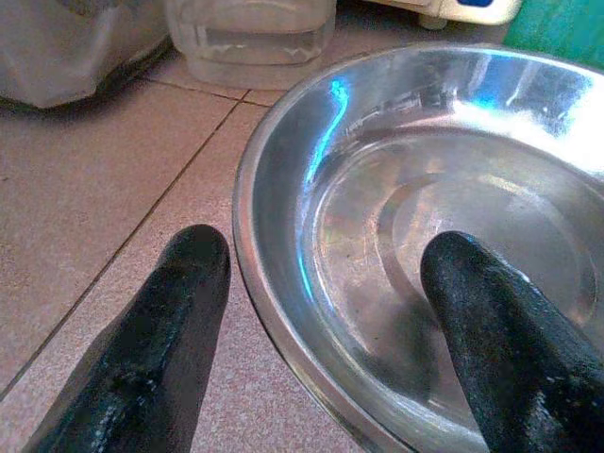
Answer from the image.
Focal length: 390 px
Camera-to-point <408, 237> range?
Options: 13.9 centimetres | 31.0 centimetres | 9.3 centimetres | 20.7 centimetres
13.9 centimetres
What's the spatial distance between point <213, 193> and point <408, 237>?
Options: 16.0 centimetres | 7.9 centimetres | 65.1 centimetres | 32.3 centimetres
7.9 centimetres
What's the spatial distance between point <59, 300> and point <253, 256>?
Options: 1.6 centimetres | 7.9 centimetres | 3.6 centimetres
7.9 centimetres
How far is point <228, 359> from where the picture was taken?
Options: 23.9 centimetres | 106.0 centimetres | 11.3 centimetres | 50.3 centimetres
11.3 centimetres
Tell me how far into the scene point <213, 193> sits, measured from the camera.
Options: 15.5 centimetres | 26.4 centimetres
15.5 centimetres
